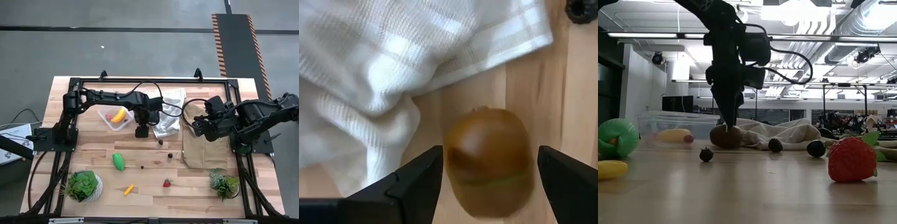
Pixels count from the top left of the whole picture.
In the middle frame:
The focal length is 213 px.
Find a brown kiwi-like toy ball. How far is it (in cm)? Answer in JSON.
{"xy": [488, 171], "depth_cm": 11.8}
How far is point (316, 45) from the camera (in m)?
0.092
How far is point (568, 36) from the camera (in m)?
0.143
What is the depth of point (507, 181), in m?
0.122
